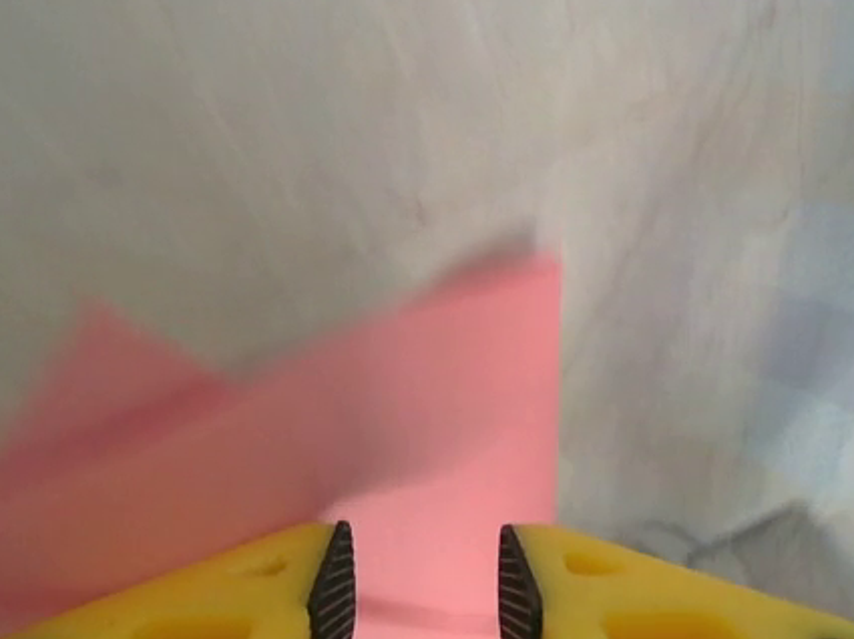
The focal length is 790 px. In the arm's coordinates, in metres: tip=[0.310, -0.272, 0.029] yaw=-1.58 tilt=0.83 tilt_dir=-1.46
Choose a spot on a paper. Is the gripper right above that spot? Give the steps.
Paper: pixel (410, 429)
Going straight down, the gripper lands at: (359, 522)
Gap right in the image ≈ 0.009 m
Gap up in the image ≈ 0.010 m
Image right, in the arm's axes = (cos(yaw), sin(yaw)) = (cos(-1.58), sin(-1.58)) = (-0.009, -1.000)
Image up, in the arm's axes = (-sin(yaw), cos(yaw)) = (1.000, -0.009)
Move = gap right · image right + gap up · image up = 0.009 · (-0.009, -1.000) + 0.010 · (1.000, -0.009) = (0.010, -0.009) m
Target = tip + move = (0.310, -0.272) + (0.010, -0.009) = (0.320, -0.281) m
Distance to move = √(0.010² + (-0.009)²) = 0.013 m
Lined up (within 0.02 m)? 0.013 < 0.02, so yes
